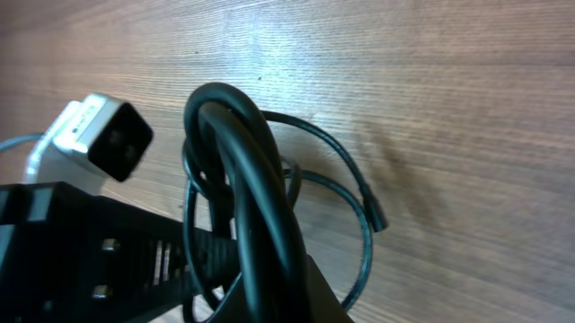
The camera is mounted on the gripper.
[request] What distance separates the spot at pixel (370, 142) from the camera?
Options: 11.9 centimetres | 21.7 centimetres
[reply] 21.7 centimetres
[request] In terms of depth, which comes first from the camera: the spot at pixel (564, 121) or the spot at pixel (14, 44)?
Options: the spot at pixel (564, 121) | the spot at pixel (14, 44)
[reply] the spot at pixel (564, 121)
[request] From the spot at pixel (14, 44), how far is the spot at pixel (370, 142)?
Options: 66.6 centimetres | 20.7 centimetres | 45.1 centimetres | 30.5 centimetres
[reply] 66.6 centimetres
[request] I need to know which of the spot at pixel (128, 164) and the spot at pixel (126, 41) is farther from the camera.
Options: the spot at pixel (128, 164) | the spot at pixel (126, 41)
[reply] the spot at pixel (126, 41)
[request] Which one is deeper in the image, the spot at pixel (314, 141) or the spot at pixel (441, 181)?
Options: the spot at pixel (441, 181) | the spot at pixel (314, 141)
[reply] the spot at pixel (314, 141)
[request] Checking: how far is the spot at pixel (128, 164) from the spot at pixel (126, 41)?
Options: 16.6 centimetres | 24.5 centimetres
[reply] 24.5 centimetres
